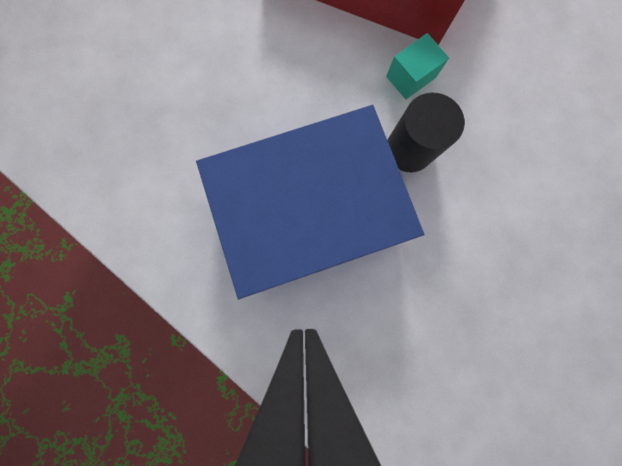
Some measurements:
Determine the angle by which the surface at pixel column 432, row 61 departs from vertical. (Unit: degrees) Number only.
90
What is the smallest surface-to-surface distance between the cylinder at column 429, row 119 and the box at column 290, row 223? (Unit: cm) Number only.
2
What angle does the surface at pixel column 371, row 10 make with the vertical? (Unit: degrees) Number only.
0
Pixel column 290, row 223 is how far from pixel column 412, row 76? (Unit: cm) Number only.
16
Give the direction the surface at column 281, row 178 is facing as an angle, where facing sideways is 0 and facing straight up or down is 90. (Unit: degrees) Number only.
90
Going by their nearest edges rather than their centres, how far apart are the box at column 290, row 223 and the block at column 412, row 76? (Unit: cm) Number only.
6
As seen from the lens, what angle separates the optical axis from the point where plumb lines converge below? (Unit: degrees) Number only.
7
